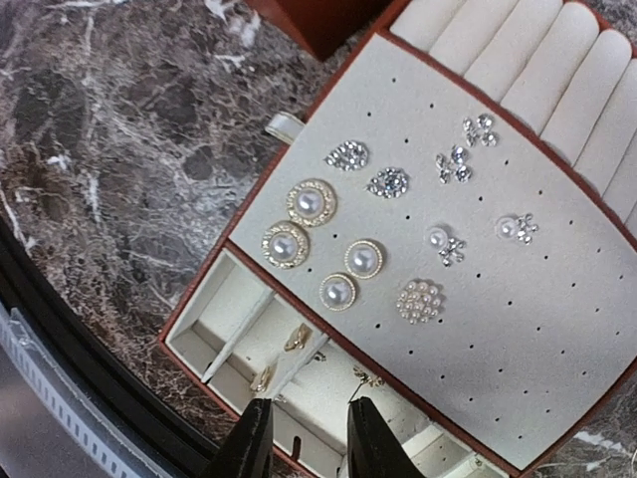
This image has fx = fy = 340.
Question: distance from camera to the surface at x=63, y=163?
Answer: The z-distance from the camera to the surface at x=63, y=163 is 0.179 metres.

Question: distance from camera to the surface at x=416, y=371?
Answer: The z-distance from the camera to the surface at x=416, y=371 is 0.104 metres.

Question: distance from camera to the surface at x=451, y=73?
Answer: The z-distance from the camera to the surface at x=451, y=73 is 0.093 metres.

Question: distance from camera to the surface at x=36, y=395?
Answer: The z-distance from the camera to the surface at x=36, y=395 is 0.218 metres.

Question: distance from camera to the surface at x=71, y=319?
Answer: The z-distance from the camera to the surface at x=71, y=319 is 0.188 metres.

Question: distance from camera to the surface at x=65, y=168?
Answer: The z-distance from the camera to the surface at x=65, y=168 is 0.178 metres.

